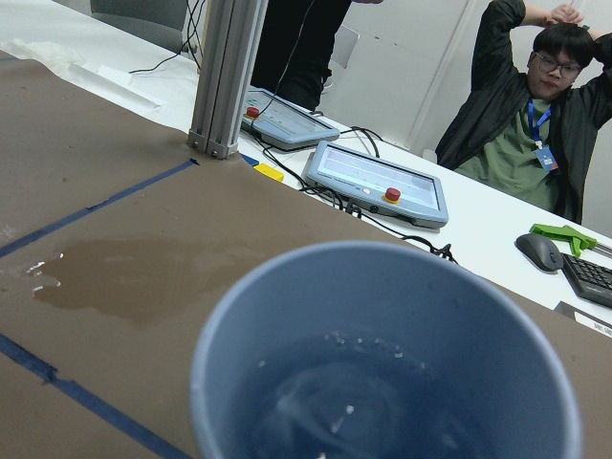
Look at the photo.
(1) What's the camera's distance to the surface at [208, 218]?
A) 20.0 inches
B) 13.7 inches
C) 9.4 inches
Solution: A
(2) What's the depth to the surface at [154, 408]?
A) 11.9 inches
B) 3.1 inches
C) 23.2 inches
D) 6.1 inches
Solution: A
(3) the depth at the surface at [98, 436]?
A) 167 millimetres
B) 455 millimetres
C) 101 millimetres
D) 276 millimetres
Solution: D
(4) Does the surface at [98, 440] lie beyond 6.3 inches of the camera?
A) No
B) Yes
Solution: B
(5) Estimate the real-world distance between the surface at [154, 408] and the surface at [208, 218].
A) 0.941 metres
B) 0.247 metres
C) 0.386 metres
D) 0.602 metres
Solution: B
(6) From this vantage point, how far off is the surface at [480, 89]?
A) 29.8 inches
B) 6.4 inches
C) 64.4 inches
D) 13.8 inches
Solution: C
